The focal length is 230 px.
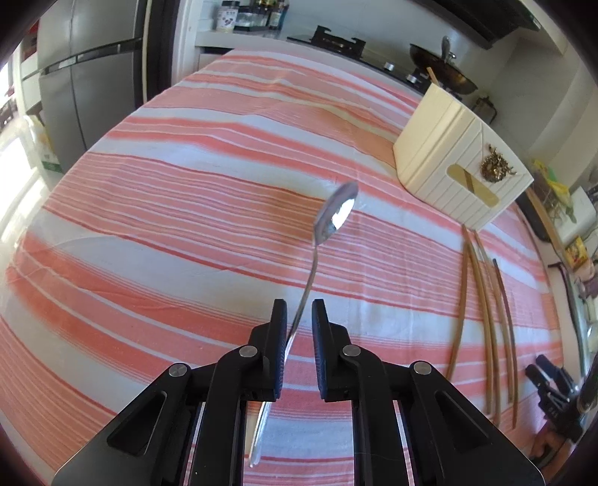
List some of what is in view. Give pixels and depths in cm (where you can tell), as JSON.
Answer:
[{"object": "white ribbed utensil holder", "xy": [460, 157], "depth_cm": 18.5}, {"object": "metal spoon", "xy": [335, 213], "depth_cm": 17.3}, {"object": "fridge", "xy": [86, 75]}]

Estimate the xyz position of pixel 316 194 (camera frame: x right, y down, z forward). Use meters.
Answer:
(0.016, -0.045, 0.193)

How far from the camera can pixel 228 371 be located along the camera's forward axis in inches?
2.47

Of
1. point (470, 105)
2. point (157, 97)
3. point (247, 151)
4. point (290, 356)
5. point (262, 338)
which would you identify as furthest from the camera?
point (470, 105)

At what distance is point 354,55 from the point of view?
0.567m

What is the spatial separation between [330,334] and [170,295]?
9.2 cm

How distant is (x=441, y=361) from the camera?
140 mm

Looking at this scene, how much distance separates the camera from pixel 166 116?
0.208 metres

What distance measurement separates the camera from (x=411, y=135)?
0.247 metres

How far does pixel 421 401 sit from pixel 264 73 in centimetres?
49.3

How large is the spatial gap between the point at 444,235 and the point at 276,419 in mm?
240

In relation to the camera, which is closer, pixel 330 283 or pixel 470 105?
pixel 330 283

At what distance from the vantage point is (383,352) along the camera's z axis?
0.133 m

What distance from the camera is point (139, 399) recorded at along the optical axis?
4.6cm

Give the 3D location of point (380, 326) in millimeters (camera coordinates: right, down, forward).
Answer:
(57, 54, 143)

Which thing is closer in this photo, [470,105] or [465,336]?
[465,336]

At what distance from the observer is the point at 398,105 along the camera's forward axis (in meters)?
0.452

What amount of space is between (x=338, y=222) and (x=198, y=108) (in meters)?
0.219
